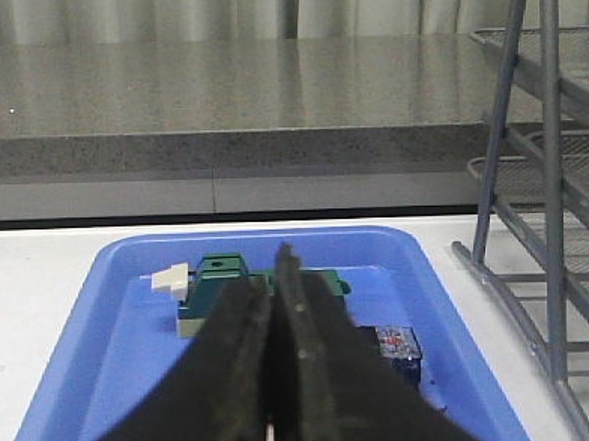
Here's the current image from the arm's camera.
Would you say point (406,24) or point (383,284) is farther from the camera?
point (406,24)
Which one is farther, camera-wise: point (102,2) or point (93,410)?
point (102,2)
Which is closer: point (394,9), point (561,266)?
point (561,266)
